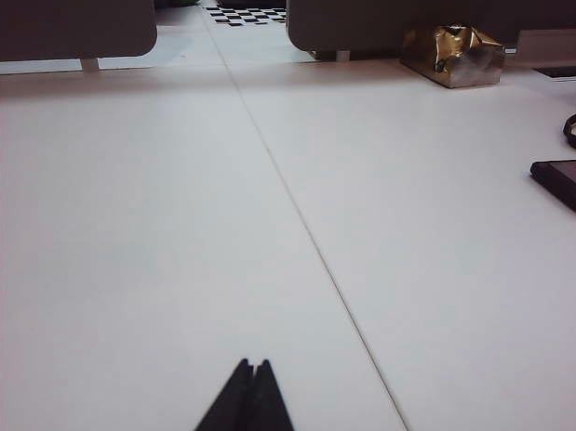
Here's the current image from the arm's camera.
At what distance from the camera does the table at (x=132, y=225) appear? 0.344m
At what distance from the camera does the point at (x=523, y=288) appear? 0.301m
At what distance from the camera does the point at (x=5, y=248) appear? 0.316m
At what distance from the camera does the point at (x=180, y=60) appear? 0.700m
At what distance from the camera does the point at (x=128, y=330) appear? 0.260m
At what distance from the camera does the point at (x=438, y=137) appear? 0.504m
